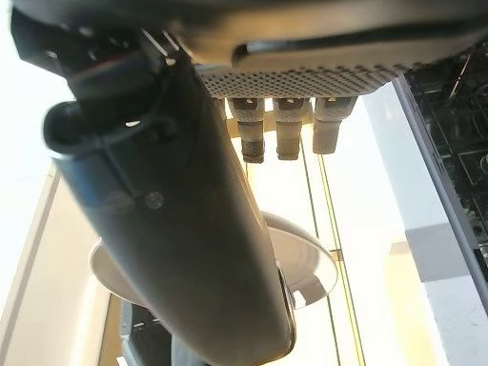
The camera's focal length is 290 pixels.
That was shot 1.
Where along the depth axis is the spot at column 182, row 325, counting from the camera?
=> ~8.5 cm
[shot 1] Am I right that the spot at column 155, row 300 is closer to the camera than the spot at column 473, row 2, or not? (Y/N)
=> N
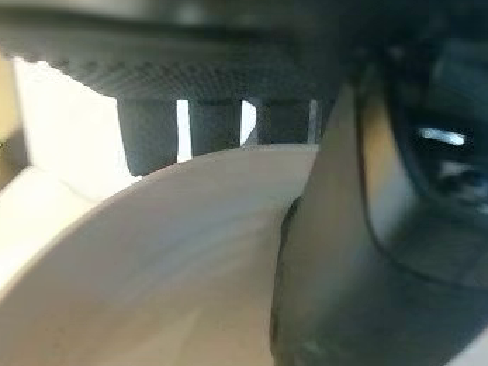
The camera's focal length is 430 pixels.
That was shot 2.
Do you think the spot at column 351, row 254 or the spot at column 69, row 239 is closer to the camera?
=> The spot at column 351, row 254
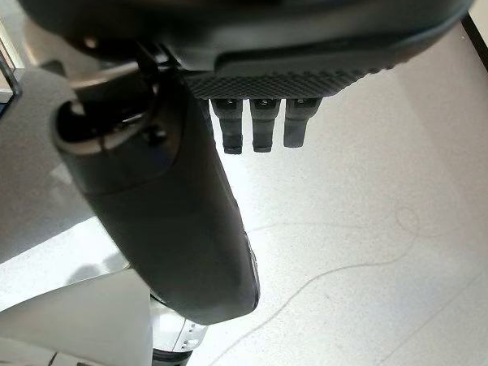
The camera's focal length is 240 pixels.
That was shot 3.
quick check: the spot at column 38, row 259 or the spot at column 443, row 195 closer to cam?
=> The spot at column 38, row 259
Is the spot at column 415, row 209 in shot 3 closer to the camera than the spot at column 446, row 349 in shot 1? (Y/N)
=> N
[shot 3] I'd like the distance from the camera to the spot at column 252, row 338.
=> ~60.4 cm
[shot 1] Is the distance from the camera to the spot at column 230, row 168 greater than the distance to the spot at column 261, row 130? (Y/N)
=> N
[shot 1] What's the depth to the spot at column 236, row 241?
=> ~7.4 cm
